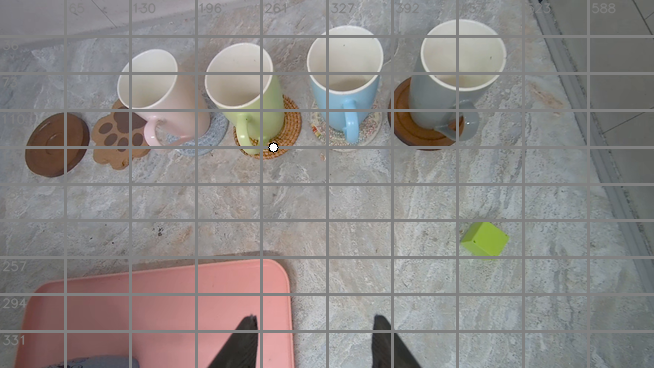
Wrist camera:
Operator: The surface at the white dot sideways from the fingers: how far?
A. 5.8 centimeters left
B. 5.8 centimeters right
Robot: A
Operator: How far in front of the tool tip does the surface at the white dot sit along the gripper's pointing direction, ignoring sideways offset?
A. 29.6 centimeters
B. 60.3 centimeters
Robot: A
